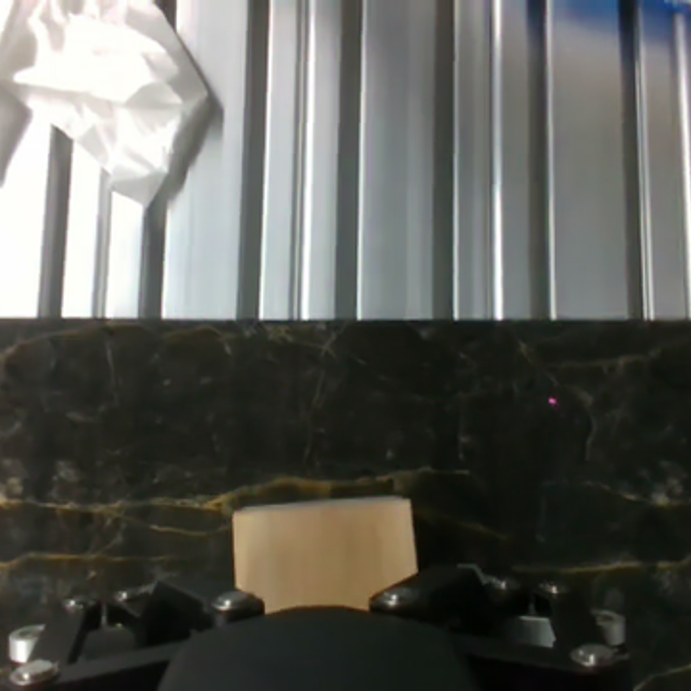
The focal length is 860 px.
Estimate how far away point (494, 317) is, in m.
0.356
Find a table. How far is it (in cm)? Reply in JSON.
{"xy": [672, 444], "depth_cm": 34.7}
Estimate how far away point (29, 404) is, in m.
0.345
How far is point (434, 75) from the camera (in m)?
0.373
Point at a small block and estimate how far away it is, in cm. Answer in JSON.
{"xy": [325, 553], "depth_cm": 28.3}
